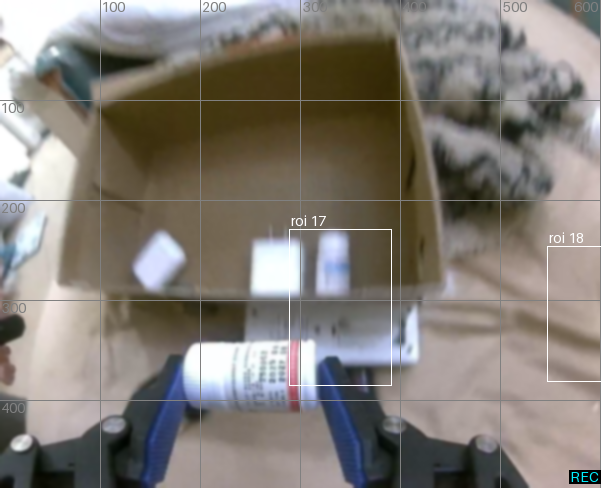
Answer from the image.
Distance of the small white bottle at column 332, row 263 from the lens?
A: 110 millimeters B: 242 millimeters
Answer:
B
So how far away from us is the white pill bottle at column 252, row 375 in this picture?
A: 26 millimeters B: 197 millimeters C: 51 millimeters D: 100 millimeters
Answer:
D
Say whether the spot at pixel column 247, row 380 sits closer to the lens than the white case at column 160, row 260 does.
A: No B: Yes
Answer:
B
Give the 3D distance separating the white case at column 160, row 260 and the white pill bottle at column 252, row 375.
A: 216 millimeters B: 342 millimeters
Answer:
A
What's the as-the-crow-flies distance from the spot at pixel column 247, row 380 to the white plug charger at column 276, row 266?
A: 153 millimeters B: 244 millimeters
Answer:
A
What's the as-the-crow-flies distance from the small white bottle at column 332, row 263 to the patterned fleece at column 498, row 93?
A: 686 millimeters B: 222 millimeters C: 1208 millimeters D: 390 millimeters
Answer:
B
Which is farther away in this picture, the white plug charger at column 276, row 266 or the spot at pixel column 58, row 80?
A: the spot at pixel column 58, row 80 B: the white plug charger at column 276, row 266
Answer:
A
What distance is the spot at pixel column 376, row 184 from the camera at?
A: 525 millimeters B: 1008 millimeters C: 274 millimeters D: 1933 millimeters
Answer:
C
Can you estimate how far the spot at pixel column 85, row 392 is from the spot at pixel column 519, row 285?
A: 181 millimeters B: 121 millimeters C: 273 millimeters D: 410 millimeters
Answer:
D
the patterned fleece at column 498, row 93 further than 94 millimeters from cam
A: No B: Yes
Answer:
B
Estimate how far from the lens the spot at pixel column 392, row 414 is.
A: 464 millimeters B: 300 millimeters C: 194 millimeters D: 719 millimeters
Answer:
C
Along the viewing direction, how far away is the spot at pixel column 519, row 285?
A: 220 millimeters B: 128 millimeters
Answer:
A
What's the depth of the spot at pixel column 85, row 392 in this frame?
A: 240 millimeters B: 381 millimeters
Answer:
A
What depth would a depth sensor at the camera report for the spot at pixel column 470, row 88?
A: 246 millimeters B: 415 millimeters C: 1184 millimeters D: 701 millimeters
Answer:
A
